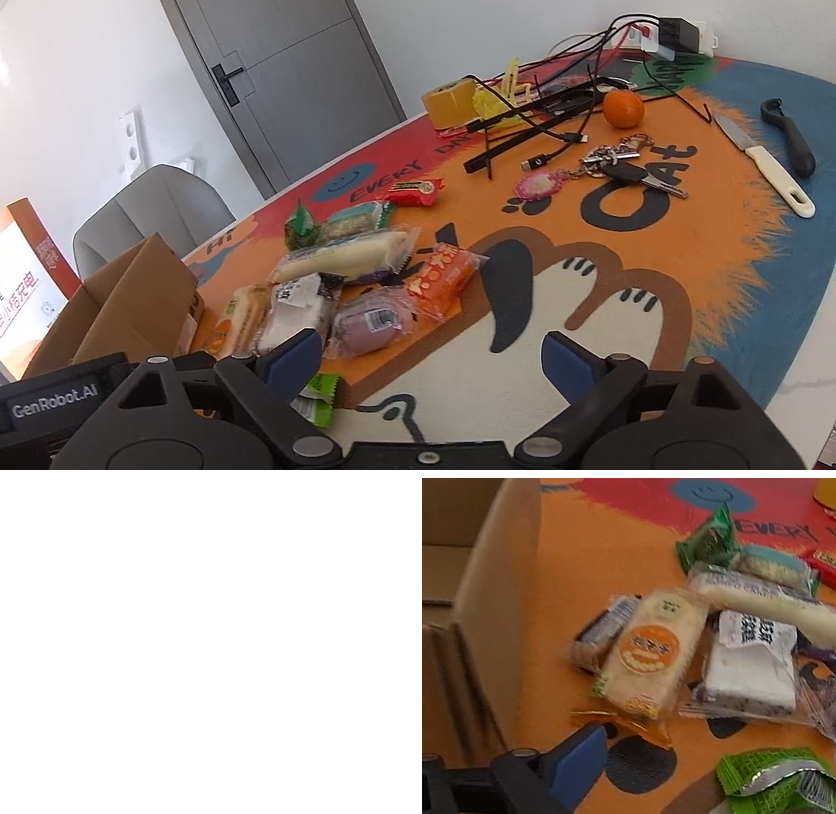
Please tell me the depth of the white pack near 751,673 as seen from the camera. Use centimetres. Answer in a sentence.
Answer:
As far as I can tell, the white pack near 751,673 is 23.6 cm from the camera.
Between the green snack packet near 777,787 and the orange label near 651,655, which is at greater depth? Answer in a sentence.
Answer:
From the camera's viewpoint, the farther of the green snack packet near 777,787 and the orange label near 651,655 is the orange label.
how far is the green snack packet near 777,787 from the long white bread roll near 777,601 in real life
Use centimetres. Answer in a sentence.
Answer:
Taking depth into account, the long white bread roll near 777,601 and the green snack packet near 777,787 are 13.0 cm apart.
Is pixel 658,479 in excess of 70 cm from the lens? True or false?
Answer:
False.
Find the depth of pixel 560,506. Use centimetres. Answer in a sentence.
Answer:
The depth of pixel 560,506 is 39.8 cm.
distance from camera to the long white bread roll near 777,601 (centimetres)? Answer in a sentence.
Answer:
Relative to the camera, the long white bread roll near 777,601 sits at a depth of 27.0 cm.
